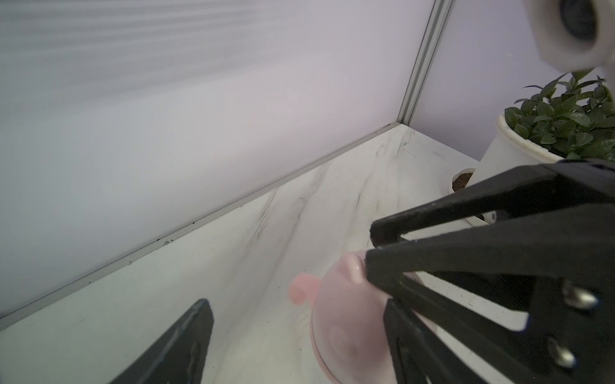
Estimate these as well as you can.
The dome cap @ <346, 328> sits 107 mm from the camera.
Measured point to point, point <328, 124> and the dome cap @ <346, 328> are 414 mm apart.
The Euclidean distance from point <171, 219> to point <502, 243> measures 398 mm.
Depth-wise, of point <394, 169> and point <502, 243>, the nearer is point <502, 243>.
